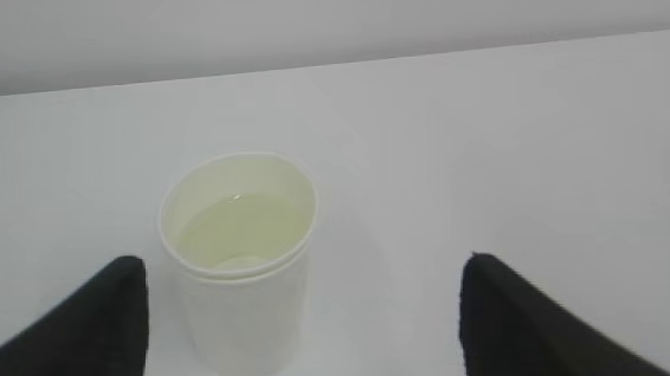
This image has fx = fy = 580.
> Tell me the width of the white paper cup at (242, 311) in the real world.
~5.8 cm.
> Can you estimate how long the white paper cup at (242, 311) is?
~10.3 cm.
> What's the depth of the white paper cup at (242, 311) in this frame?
~23.4 cm.
